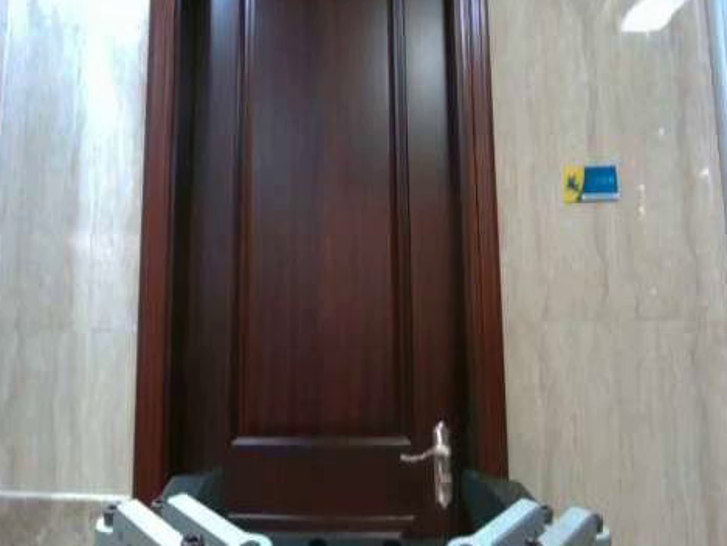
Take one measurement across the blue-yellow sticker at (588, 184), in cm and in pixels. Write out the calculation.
Real span: about 11.8 cm
Opposite edges: (565, 184), (617, 184)
Apparent span = 617 - 565 = 52 px
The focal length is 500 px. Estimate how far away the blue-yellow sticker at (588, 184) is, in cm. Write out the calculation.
Distance from the camera = focal length * real span / apparent span = 500 * 11.8 / 52 = 113.5 cm
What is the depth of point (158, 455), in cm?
111.7
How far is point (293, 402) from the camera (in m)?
1.232
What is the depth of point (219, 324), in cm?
126.4
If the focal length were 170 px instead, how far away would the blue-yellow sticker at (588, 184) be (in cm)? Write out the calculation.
Distance from the camera = focal length * real span / apparent span = 170 * 11.8 / 52 = 38.6 cm
